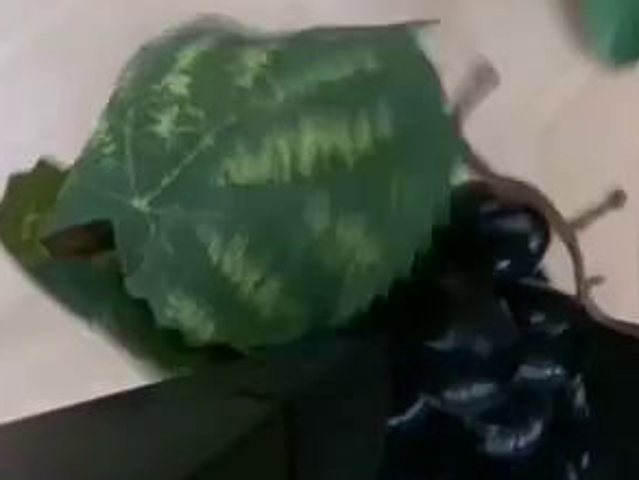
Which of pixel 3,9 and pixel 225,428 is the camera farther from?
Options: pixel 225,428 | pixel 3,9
pixel 3,9
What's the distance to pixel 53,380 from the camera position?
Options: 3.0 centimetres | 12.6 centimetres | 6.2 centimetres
12.6 centimetres
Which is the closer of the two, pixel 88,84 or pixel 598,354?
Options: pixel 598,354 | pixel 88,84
pixel 598,354
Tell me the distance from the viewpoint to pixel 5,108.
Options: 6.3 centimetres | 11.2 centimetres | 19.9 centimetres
11.2 centimetres
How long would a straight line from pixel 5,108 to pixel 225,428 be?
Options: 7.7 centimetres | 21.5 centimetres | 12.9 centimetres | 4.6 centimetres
7.7 centimetres
